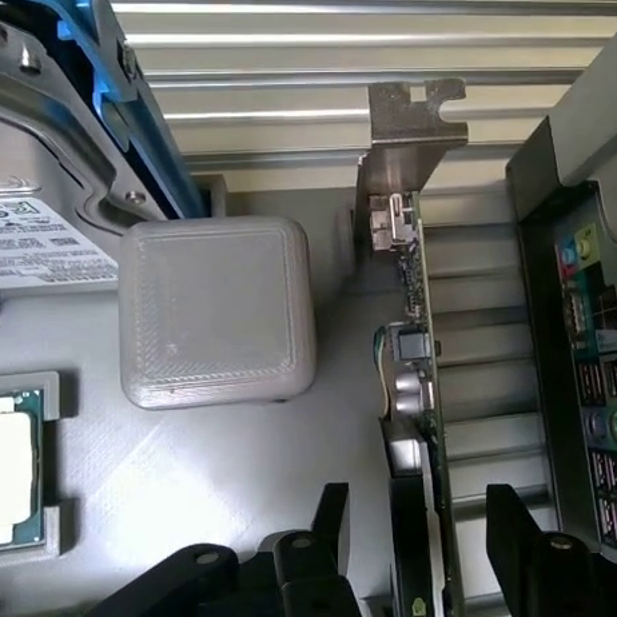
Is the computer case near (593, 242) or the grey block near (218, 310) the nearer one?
grey block
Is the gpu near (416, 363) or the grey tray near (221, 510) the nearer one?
gpu
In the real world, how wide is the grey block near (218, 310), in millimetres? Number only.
28
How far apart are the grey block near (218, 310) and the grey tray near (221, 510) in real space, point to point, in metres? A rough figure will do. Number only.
0.15
